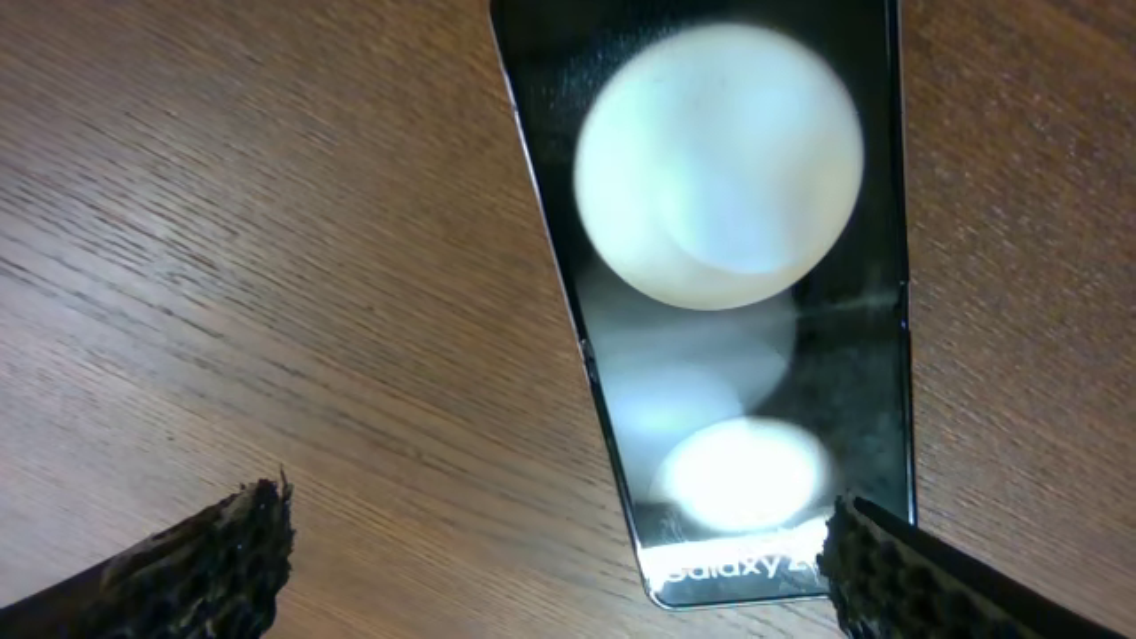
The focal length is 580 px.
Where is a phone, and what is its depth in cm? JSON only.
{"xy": [746, 267], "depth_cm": 12.4}
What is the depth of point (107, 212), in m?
0.146
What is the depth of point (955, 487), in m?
0.145
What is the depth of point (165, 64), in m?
0.130
